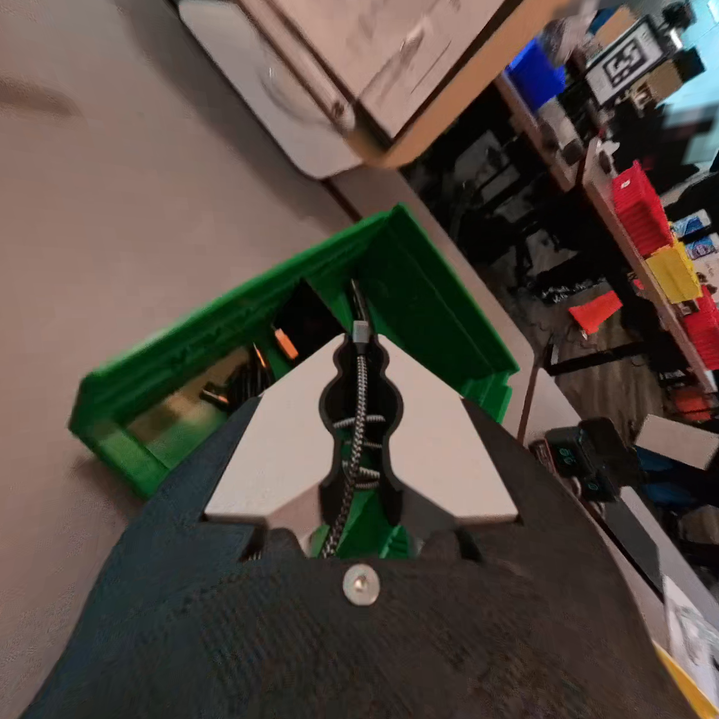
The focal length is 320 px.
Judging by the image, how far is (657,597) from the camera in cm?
61.5

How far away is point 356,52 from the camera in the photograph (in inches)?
10.81

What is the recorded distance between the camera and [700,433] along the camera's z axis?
7.667 ft

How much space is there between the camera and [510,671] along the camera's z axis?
41mm

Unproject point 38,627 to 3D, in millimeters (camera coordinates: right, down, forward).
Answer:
(-166, 139, 161)

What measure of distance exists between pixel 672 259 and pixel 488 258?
2.822ft

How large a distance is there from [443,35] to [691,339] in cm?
194.5

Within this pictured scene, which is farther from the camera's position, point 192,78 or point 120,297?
point 192,78

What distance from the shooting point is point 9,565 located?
16.2cm

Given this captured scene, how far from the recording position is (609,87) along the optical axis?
67.99 inches

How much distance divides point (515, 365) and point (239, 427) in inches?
12.42

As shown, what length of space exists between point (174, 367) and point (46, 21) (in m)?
0.325

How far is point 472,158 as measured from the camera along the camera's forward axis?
2.560m

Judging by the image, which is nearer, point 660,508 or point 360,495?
point 360,495

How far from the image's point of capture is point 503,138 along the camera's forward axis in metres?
1.331

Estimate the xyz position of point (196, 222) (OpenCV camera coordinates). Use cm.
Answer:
(-14.5, -12.1, 28.4)

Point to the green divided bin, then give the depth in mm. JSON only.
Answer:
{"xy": [416, 298], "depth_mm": 344}

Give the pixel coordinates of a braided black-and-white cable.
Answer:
(362, 400)

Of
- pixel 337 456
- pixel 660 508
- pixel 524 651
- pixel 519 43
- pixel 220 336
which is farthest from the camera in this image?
pixel 660 508
